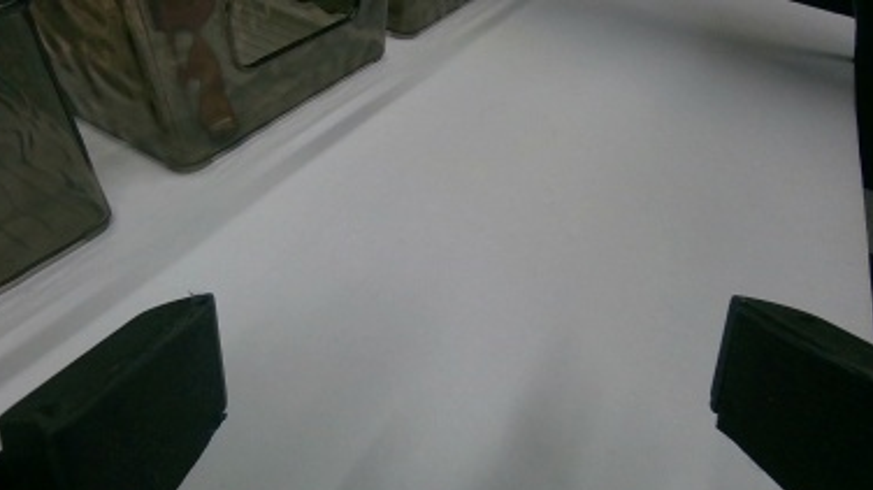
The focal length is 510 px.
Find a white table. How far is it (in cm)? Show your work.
Location: (535, 233)
Edge pixels: (24, 278), (867, 278)
Size in the image = 867 - 24 = 843 px
True size ≈ 32.9 cm
Depth = focal length * true size / size in the image = 510 * 32.9 / 843 = 19.9 cm
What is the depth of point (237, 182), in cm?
21.0
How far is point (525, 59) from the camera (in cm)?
31.6
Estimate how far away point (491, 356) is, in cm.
16.8
